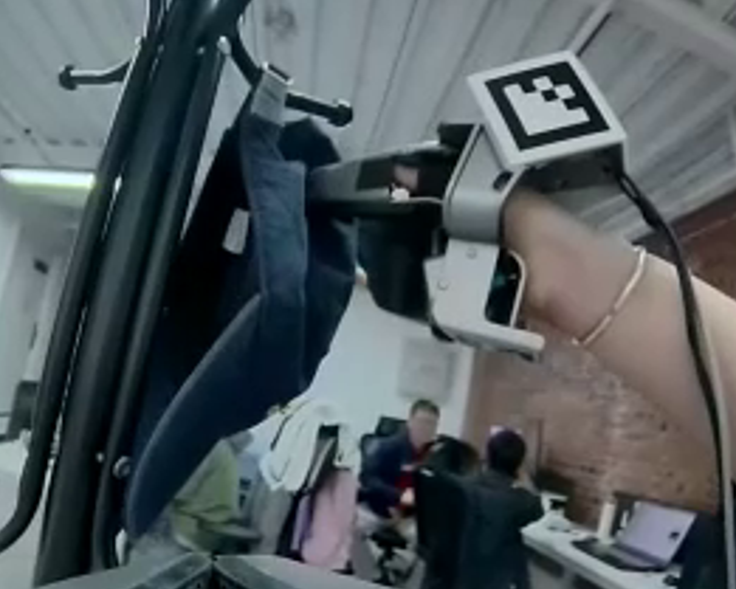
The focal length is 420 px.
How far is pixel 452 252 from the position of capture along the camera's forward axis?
0.781ft

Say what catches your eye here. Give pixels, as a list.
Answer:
- cap (263, 294)

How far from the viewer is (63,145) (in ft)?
9.56

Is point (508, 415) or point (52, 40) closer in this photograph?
point (52, 40)

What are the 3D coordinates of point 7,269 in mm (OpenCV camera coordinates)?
(-3333, -352, 3069)

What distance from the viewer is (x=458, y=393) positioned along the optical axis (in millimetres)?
4740

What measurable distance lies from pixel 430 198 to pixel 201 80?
0.480ft

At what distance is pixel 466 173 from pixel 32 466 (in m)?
0.26

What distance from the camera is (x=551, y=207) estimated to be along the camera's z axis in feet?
0.76

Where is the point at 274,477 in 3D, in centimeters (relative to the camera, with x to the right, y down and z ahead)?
(-33.1, 71.9, 155.8)

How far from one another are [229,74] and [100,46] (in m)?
0.78

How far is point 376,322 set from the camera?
4.68 m

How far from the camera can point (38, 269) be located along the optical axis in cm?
355.6

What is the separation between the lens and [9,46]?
71.50 inches

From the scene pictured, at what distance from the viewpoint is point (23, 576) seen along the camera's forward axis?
1252 millimetres

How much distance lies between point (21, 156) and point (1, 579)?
3.41 meters

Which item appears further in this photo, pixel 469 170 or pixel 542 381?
pixel 542 381

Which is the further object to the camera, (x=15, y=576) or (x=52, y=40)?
(x=52, y=40)
